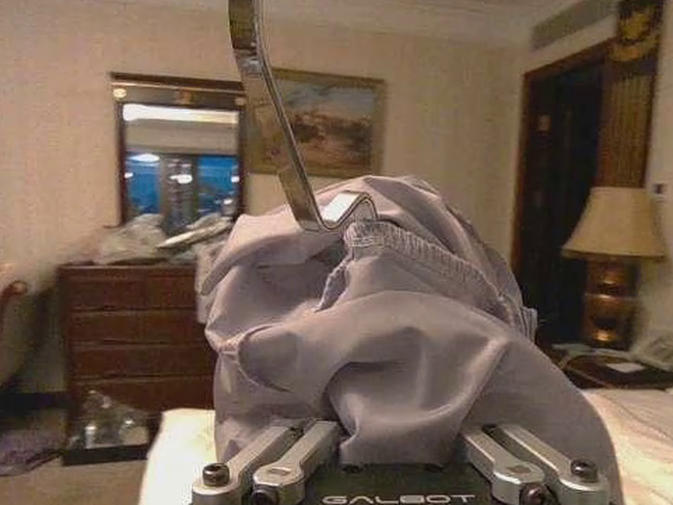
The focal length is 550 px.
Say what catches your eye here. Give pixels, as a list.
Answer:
- fabric (378,326)

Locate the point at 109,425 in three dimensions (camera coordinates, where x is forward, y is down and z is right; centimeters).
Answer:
(271.3, 86.6, -112.9)

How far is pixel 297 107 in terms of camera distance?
3.443 meters

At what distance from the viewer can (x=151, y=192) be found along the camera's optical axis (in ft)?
10.636

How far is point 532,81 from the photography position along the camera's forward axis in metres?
3.609

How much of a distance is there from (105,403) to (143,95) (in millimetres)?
1700

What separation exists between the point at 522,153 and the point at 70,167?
280.6 cm

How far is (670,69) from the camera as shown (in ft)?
8.277

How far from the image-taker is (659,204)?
2554 millimetres

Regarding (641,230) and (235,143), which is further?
(235,143)

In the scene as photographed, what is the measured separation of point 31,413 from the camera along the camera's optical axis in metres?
3.073

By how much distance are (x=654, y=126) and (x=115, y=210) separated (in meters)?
2.892

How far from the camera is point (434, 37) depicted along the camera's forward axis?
3620 millimetres

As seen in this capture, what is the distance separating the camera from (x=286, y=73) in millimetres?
3409

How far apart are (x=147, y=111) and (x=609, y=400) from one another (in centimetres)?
277.2

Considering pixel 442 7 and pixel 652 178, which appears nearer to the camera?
pixel 652 178

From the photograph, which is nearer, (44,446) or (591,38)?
(44,446)

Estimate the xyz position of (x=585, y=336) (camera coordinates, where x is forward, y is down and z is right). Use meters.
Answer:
(2.705, 0.422, 1.252)
